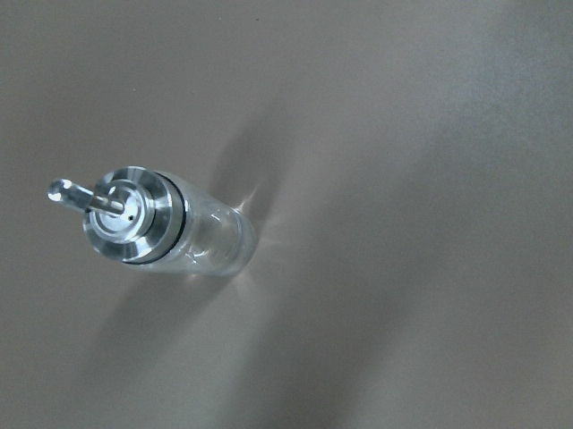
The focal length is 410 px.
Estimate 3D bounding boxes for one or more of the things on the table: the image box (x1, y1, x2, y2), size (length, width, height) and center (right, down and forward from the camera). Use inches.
1. clear glass oil dispenser: [47, 166, 257, 275]; [2.1, 2.0, 8.2]; [-2.6, 0.4, 10.8] in

